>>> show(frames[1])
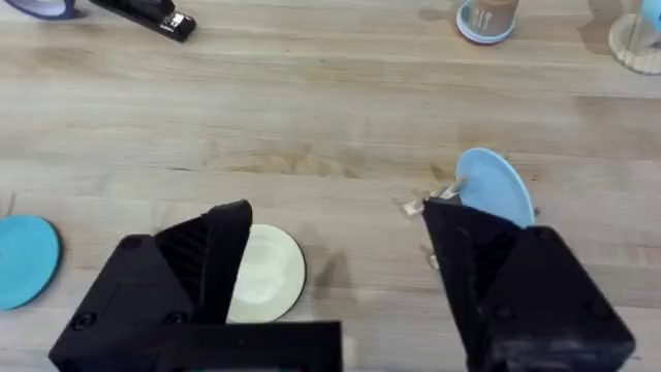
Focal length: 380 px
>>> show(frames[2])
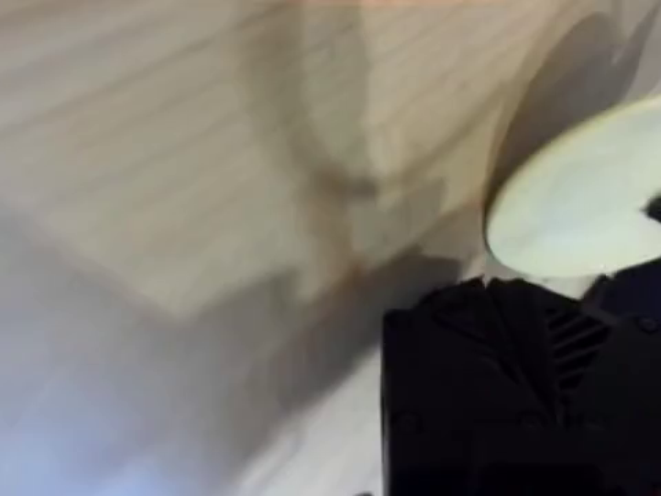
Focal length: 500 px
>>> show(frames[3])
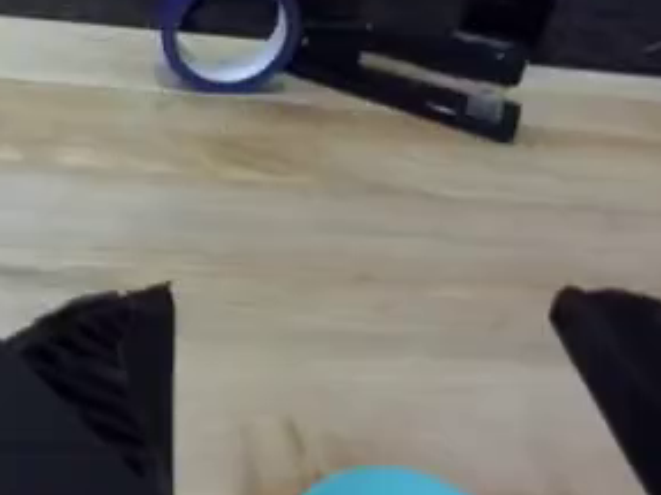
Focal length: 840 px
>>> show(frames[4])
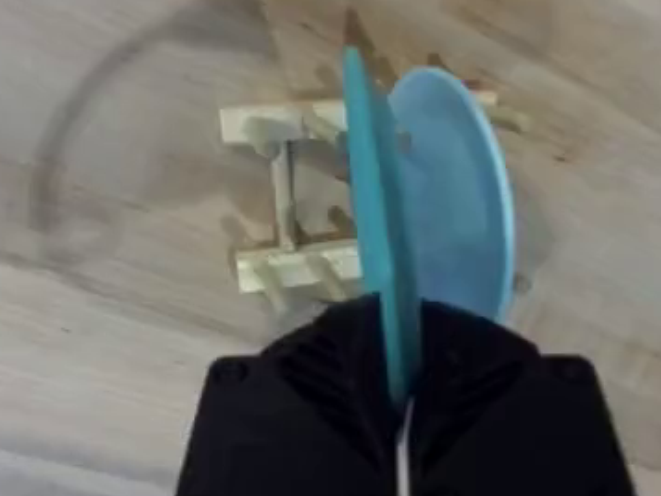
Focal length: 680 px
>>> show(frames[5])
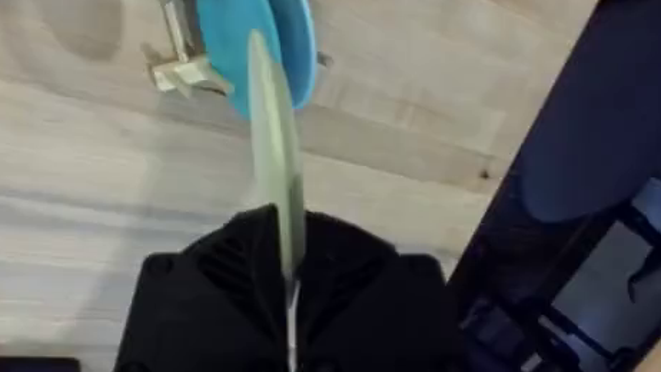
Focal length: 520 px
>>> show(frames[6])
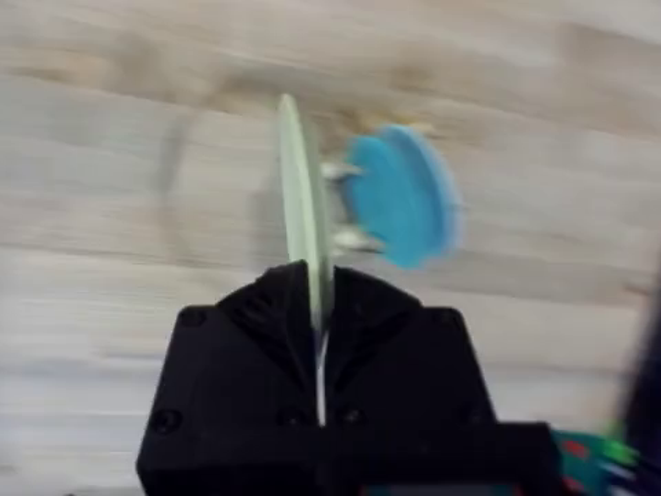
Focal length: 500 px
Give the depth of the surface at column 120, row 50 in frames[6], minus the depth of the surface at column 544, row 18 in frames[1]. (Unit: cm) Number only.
-17.4

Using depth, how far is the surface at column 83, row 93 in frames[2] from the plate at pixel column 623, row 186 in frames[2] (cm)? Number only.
19.1

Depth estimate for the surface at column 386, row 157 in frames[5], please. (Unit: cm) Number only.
52.1

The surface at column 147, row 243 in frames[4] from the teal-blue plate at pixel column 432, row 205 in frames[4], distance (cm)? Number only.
13.4

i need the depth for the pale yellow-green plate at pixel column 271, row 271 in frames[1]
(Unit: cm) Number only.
44.5

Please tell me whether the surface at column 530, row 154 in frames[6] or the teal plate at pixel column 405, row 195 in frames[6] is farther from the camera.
surface at column 530, row 154 in frames[6]

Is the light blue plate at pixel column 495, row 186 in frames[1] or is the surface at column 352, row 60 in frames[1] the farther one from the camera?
surface at column 352, row 60 in frames[1]

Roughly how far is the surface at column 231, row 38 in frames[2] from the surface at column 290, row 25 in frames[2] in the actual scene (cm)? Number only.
1.1

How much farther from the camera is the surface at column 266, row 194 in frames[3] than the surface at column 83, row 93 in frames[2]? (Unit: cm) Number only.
47.2

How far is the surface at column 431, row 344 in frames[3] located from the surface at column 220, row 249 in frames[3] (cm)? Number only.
13.1

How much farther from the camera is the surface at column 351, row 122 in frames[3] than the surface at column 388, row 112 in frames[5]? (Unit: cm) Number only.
11.9

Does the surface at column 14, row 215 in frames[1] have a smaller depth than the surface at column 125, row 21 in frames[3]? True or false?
True

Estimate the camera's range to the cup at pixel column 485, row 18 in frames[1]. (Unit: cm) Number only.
51.1

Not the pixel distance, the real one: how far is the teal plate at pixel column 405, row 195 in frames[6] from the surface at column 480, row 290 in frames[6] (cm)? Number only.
21.0

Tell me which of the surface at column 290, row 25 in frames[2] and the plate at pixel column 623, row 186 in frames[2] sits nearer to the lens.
surface at column 290, row 25 in frames[2]

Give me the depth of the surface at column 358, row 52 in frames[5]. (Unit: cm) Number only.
45.6

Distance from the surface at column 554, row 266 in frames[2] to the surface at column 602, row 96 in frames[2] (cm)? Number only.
8.3

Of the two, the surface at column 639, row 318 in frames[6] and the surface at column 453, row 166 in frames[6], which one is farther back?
surface at column 639, row 318 in frames[6]

